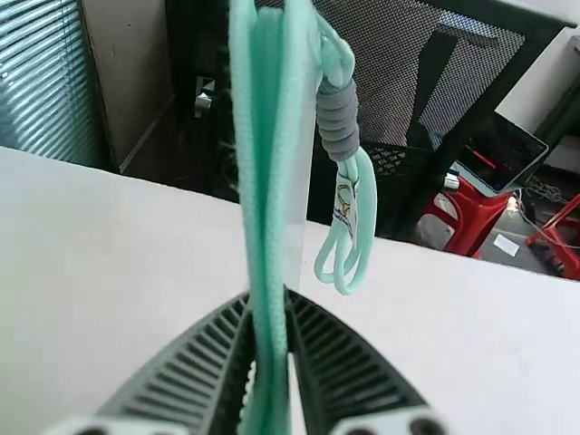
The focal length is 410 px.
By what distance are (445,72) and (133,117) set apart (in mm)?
763

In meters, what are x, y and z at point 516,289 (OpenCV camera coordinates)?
(0.246, 0.079, 0.451)

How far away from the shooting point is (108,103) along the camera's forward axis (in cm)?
90.9

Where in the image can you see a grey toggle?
(336, 110)

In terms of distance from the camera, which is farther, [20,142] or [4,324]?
[20,142]

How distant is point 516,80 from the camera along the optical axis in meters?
0.548

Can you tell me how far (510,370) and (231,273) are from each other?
0.266m

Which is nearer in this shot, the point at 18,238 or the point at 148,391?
the point at 148,391

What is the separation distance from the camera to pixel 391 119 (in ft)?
2.092

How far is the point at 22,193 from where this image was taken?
1.252ft

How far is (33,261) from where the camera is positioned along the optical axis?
0.334 metres

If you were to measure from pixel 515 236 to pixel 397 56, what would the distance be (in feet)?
4.911

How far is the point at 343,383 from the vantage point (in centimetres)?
9.4

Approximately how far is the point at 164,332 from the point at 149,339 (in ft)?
0.038

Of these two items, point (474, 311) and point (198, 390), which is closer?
point (198, 390)

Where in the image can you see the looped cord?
[350,227]

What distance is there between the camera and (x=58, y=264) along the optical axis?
33.8 cm

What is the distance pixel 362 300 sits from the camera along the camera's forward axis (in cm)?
38.6

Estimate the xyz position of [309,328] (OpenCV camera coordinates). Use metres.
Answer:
(0.005, 0.031, 0.113)
